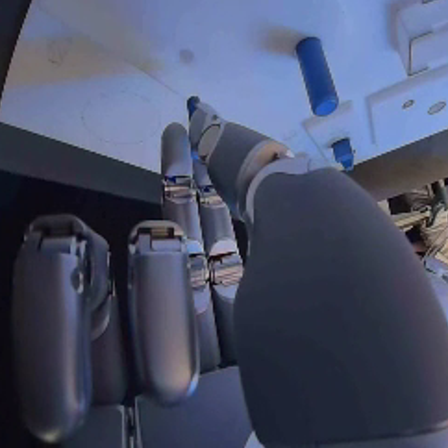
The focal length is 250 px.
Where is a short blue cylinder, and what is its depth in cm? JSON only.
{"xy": [315, 74], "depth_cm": 12.6}
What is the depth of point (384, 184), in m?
0.509
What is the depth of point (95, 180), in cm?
23.5
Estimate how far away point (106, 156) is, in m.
0.205
